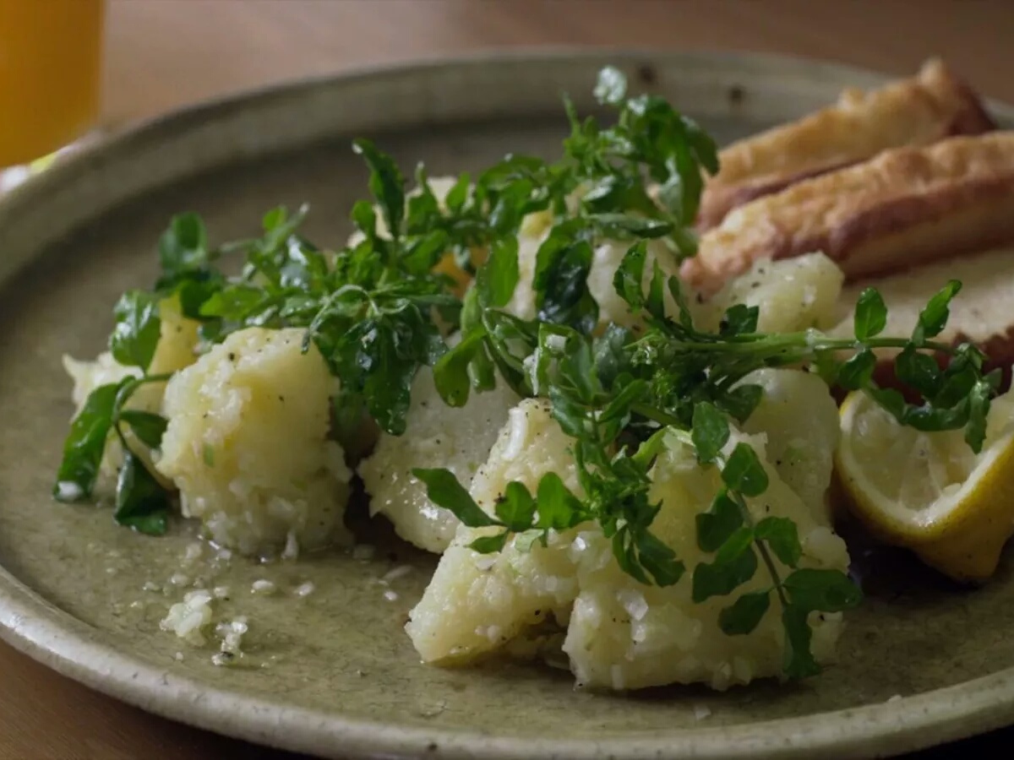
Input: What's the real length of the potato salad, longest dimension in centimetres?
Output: 16.3
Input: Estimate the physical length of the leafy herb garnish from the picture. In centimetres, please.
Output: 15.5
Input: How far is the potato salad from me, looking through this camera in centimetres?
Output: 39.1
